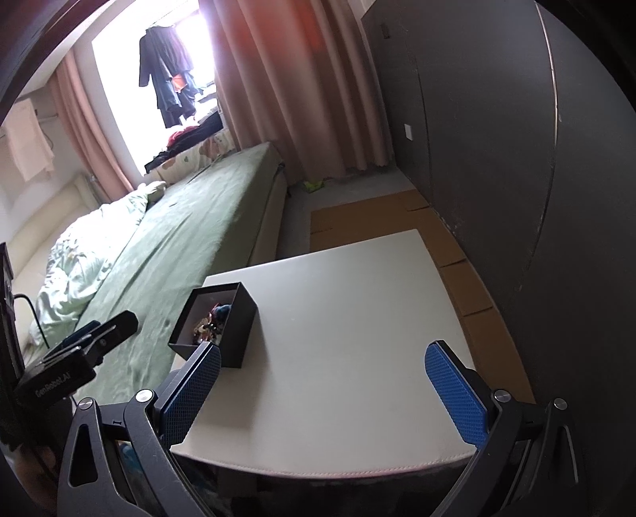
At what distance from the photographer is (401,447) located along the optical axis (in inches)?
7.39

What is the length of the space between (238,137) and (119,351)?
5.102ft

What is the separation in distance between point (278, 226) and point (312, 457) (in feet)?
3.66

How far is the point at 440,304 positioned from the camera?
0.29 m

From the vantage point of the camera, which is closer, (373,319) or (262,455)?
(262,455)

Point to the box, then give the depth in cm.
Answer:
(235,330), 31.9 cm

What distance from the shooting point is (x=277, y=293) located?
0.40 m

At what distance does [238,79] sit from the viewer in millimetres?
1178

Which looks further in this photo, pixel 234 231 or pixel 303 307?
pixel 234 231

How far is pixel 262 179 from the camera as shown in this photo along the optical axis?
1108 mm

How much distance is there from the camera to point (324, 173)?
5.424ft

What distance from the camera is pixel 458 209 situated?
870 millimetres

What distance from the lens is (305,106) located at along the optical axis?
51.09 inches

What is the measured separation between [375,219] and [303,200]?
61.3 centimetres

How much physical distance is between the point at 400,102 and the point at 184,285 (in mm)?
1358

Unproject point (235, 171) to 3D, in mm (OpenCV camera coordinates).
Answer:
(-440, -527, 1131)

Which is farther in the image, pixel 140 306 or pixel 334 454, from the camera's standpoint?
pixel 140 306

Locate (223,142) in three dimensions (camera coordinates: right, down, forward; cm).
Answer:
(-72.9, -97.5, 152.9)
